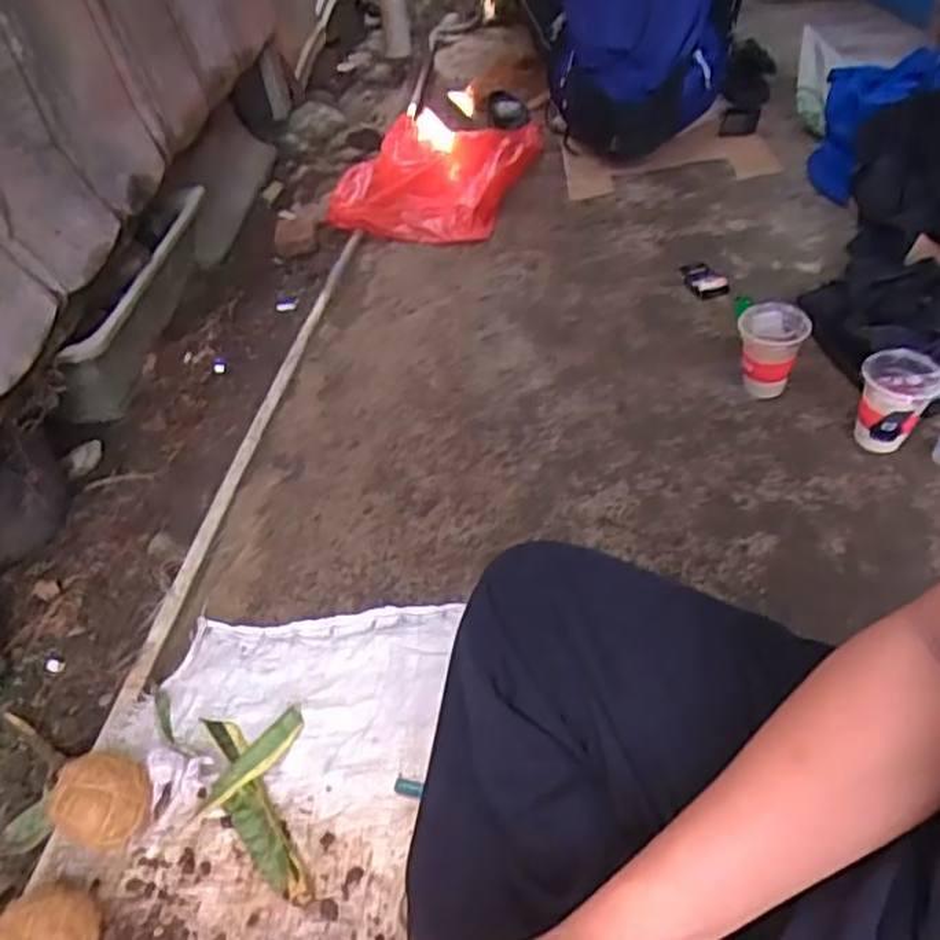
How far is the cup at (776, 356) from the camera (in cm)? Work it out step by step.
Edges: (773, 301), (773, 398)
Actual size: about 13.6 cm
Apparent size = 398 - 301 = 97 px
Focal length: about 780 px
Depth = focal length * actual size / apparent size = 780 * 13.6 / 97 = 109.4 cm
